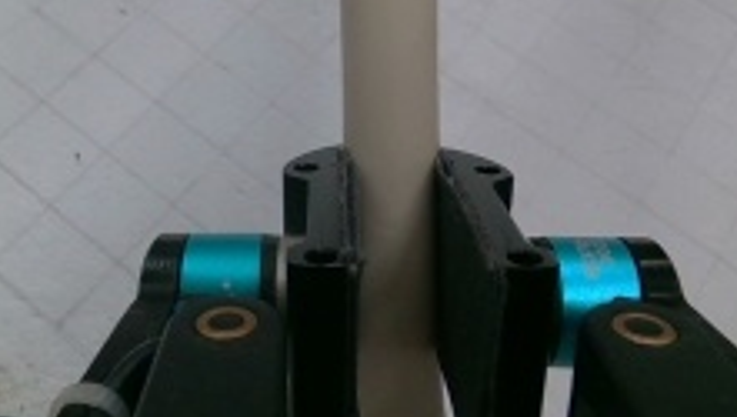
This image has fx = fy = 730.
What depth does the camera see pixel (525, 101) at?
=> 8.2 in
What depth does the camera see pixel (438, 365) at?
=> 4.1 in
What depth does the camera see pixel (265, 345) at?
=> 2.6 in
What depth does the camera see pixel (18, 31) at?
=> 7.7 in
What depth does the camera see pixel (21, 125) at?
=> 7.2 in
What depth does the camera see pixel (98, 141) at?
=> 7.3 in
